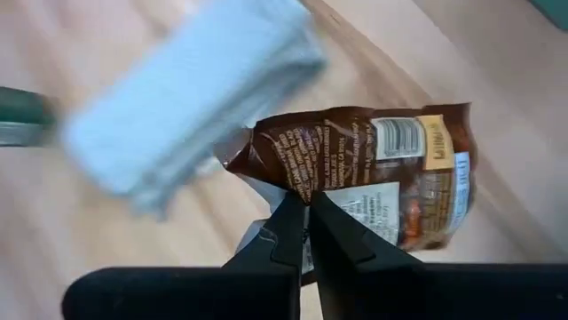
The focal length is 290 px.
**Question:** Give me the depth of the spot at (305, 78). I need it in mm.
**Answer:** 205

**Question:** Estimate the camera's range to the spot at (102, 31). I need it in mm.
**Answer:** 266

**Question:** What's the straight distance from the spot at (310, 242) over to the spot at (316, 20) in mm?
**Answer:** 169

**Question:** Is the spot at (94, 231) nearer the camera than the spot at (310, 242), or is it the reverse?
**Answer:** spot at (310, 242)

